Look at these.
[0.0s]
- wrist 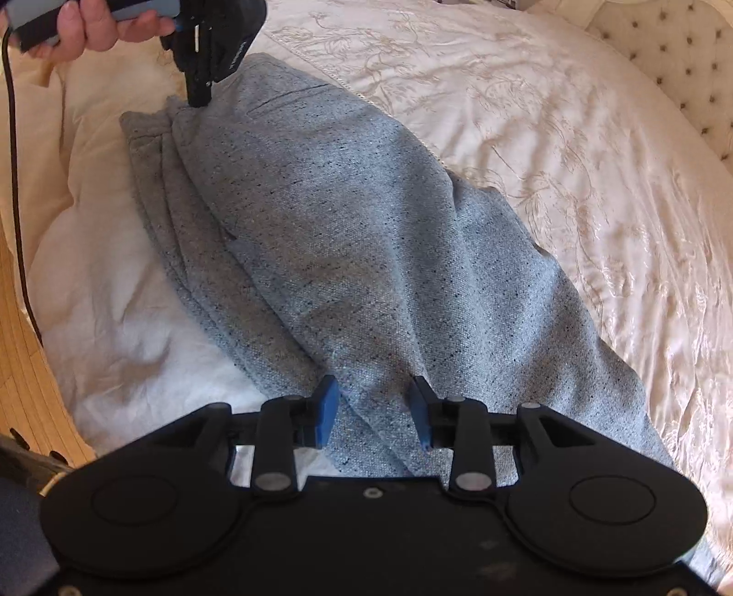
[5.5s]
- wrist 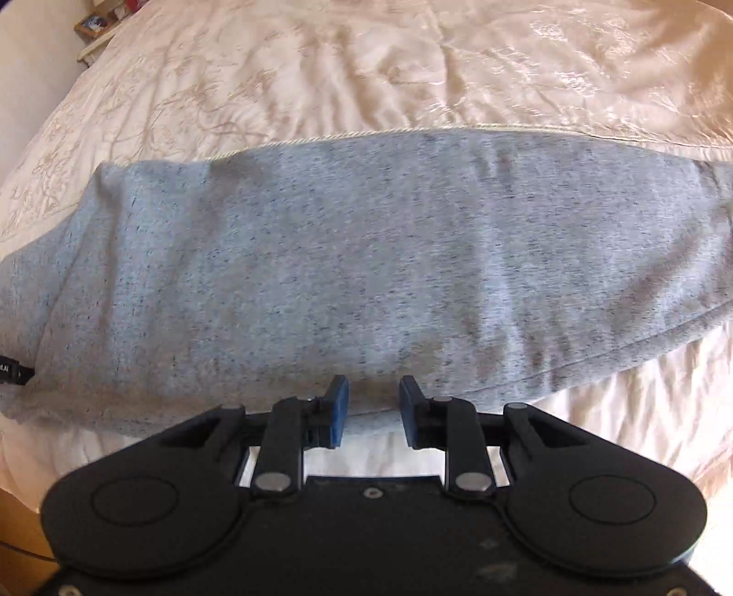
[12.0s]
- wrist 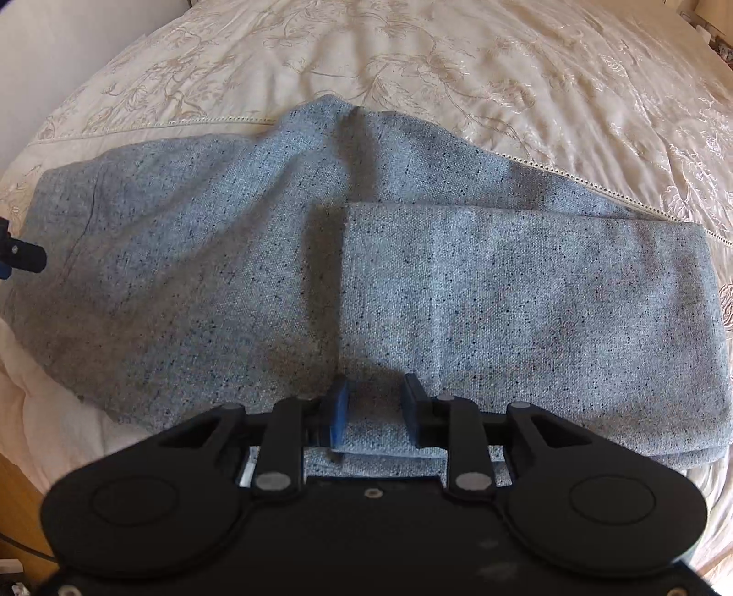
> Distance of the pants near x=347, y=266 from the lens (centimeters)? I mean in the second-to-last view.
Around 17.7 centimeters.
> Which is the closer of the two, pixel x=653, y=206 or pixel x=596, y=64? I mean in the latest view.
The nearer one is pixel x=653, y=206.
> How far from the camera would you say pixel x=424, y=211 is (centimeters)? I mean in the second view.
It's about 18.5 centimeters away.
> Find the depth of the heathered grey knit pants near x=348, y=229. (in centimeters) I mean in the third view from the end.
It's about 20.8 centimeters away.
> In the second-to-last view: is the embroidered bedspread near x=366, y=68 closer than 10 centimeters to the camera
nope
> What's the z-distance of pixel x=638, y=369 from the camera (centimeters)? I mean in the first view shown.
The camera is 26.3 centimeters from pixel x=638, y=369.
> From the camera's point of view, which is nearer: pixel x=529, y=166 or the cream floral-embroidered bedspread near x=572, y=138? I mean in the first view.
pixel x=529, y=166
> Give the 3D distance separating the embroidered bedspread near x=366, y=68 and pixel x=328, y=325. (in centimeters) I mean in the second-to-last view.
They're about 23.6 centimeters apart.
